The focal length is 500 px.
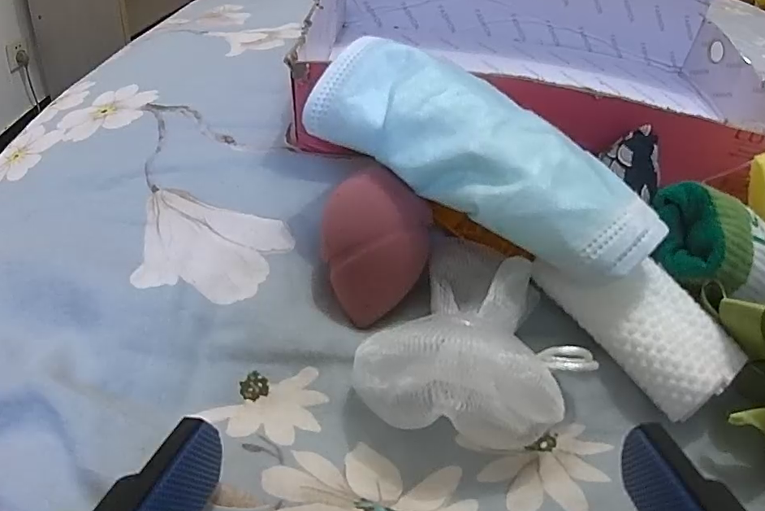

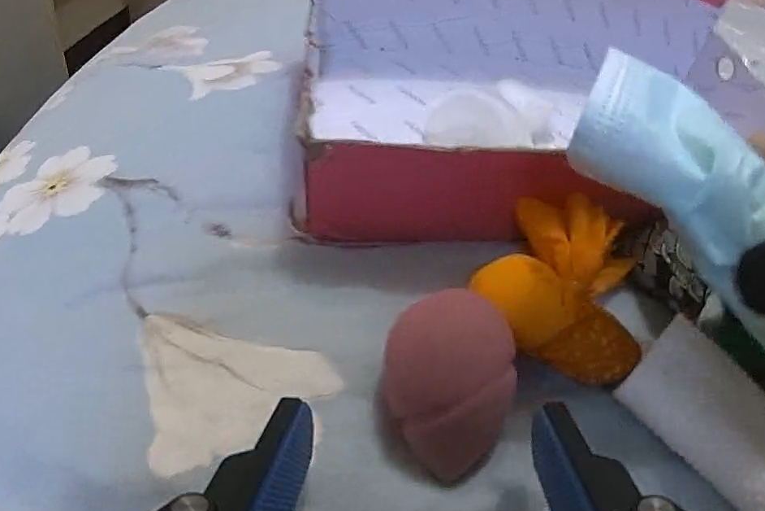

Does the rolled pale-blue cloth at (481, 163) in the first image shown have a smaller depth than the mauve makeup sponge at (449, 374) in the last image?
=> No
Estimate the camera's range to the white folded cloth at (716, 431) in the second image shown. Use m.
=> Approximately 0.132 m
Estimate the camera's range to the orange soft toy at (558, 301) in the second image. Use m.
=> Approximately 0.149 m
